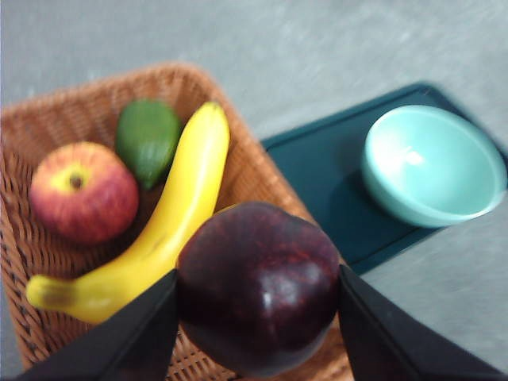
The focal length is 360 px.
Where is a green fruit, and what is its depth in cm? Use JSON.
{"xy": [147, 139], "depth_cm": 28.6}
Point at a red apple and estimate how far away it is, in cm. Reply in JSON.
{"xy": [83, 190], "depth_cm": 24.1}
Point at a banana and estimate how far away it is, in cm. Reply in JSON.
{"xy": [159, 230], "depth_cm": 25.9}
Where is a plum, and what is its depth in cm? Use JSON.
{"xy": [258, 286], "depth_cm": 10.1}
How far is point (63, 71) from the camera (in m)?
0.40
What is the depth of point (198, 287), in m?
0.11
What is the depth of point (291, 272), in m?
0.10
